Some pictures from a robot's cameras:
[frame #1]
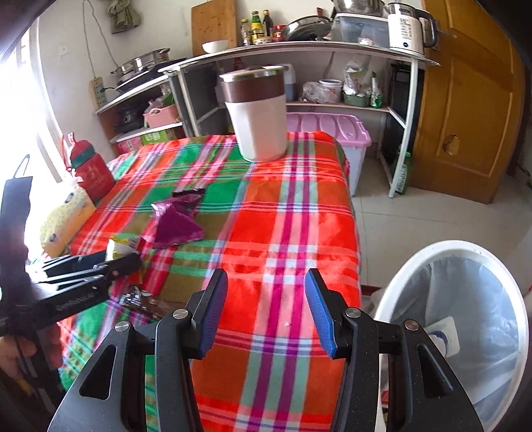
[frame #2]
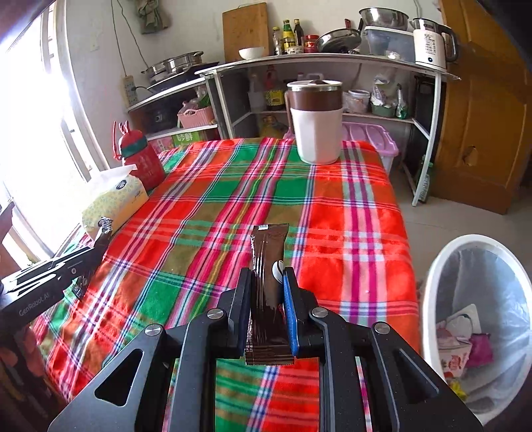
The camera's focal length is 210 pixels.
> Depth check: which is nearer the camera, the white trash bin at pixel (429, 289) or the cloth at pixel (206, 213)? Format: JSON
{"estimate": "white trash bin"}
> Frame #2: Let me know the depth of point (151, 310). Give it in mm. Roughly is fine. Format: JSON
{"estimate_mm": 181}
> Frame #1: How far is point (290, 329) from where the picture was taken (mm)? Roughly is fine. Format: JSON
{"estimate_mm": 133}
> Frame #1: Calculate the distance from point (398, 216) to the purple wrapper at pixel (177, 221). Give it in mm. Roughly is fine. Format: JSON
{"estimate_mm": 966}
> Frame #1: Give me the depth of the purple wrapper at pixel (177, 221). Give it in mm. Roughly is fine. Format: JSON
{"estimate_mm": 187}
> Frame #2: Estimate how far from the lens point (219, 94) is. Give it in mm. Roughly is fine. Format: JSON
{"estimate_mm": 828}
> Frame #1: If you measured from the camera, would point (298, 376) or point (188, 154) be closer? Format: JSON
{"estimate": "point (298, 376)"}
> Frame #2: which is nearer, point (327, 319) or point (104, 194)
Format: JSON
{"estimate": "point (327, 319)"}
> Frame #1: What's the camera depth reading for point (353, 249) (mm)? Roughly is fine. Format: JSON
{"estimate_mm": 176}
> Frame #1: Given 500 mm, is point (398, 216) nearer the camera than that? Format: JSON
{"estimate": false}
